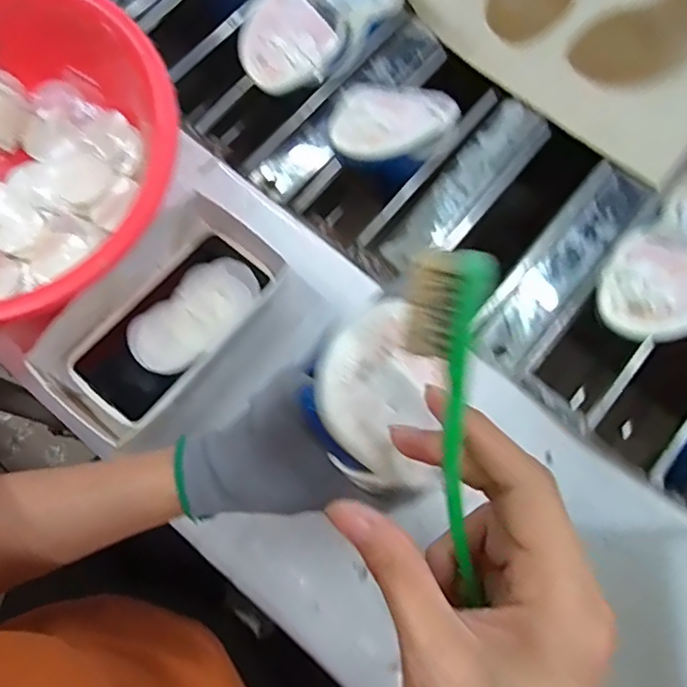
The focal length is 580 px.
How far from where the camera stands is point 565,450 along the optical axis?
0.470 meters

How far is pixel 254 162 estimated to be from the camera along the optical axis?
0.552 m

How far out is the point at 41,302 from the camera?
14.17 inches

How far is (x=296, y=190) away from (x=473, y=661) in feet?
1.487

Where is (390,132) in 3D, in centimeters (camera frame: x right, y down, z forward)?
(3.5, -16.8, 46.9)

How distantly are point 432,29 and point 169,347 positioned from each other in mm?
443

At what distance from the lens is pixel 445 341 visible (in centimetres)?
17.6

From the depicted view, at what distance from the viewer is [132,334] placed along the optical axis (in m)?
0.428

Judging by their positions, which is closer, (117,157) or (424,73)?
(117,157)

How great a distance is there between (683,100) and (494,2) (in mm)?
214

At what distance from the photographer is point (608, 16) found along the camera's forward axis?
2.088 feet

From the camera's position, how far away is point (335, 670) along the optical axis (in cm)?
40.6

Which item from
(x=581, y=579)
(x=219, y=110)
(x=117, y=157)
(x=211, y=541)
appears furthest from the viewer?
(x=219, y=110)

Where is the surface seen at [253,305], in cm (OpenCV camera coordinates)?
(-6.9, -2.8, 42.8)

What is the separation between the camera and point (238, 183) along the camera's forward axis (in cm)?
50.5

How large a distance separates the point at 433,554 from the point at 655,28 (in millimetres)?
634

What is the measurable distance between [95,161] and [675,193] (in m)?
0.542

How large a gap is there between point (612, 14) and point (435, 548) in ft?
2.084

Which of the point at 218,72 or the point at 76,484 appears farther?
the point at 218,72

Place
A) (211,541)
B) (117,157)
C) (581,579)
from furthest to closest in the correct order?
(117,157), (211,541), (581,579)

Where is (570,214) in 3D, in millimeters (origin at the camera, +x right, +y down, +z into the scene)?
(212, -124, 582)

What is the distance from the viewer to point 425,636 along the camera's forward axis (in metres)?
0.189

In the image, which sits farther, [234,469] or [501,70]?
[501,70]
